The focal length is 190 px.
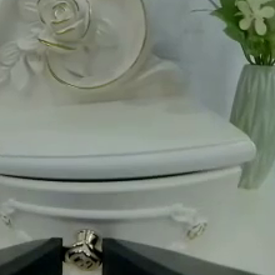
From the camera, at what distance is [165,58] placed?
0.197m

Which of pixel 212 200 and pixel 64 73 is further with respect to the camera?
pixel 64 73

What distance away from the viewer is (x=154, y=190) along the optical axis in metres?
0.106

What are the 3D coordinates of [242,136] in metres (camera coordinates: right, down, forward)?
(0.059, -0.001, 0.107)

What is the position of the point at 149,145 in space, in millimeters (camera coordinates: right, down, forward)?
(6, 4, 97)

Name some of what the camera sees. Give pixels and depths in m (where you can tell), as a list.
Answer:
- white dressing table (265,233)
- small curved drawer (103,193): 0.100 m

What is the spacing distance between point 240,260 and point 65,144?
162 mm

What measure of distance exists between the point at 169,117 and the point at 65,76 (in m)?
0.124

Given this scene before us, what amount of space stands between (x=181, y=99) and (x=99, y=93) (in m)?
0.088

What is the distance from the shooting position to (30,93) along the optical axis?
203mm

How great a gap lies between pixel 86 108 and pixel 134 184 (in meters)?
0.110

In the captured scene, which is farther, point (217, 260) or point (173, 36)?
point (173, 36)

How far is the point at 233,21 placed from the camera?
0.478ft

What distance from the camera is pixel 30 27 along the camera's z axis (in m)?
0.172

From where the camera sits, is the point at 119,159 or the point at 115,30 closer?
the point at 119,159

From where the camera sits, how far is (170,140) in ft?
0.340

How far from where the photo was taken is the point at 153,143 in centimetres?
10.0

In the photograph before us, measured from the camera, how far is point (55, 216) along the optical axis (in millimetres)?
103
